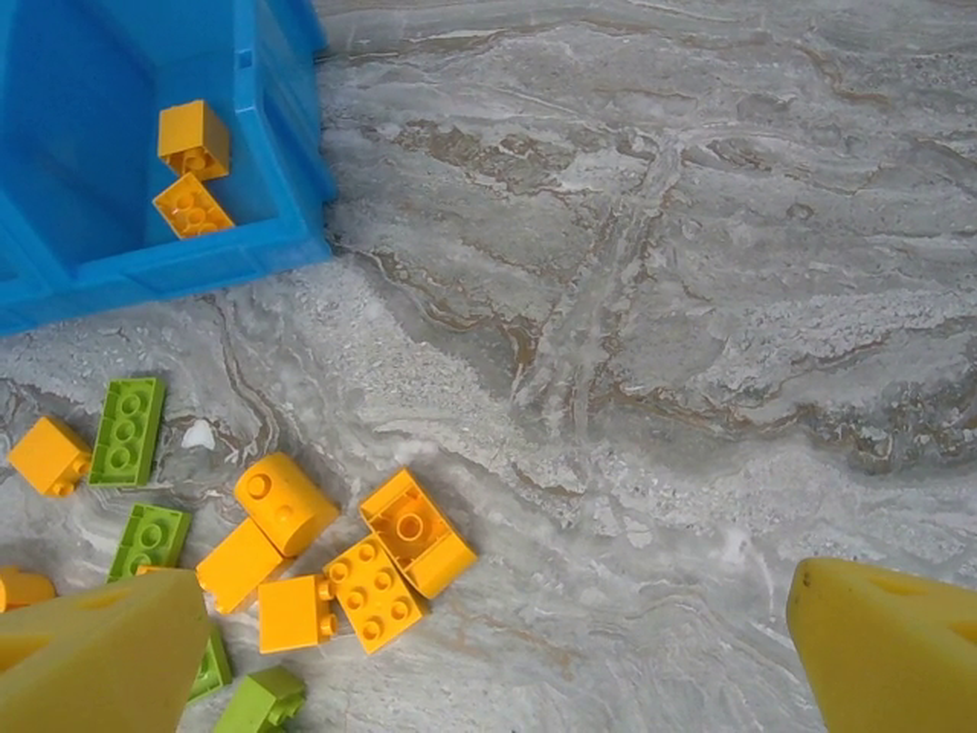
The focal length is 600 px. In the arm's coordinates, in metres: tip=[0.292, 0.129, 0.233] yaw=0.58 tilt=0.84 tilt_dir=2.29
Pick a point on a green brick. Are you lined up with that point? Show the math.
Green brick: pixel (133, 400)
Spot straight below the gripper: (567, 601)
Error right in the image ≈ -0.253 m
Error up in the image ≈ 0.117 m
Image right, in the arm's axes = (cos(yaw), sin(yaw)) = (cos(0.58), sin(0.58)) = (0.836, 0.548)
Image up, in the arm's axes = (-sin(yaw), cos(yaw)) = (-0.548, 0.836)
Move = error right · image right + error up · image up = -0.253 · (0.836, 0.548) + 0.117 · (-0.548, 0.836) = (-0.276, -0.041) m
Target = tip + move = (0.292, 0.129) + (-0.276, -0.041) = (0.016, 0.088) m
Distance to move = √((-0.276)² + (-0.041)²) = 0.279 m
Lined up (within 0.02 m)? 0.279 ≥ 0.02, so no
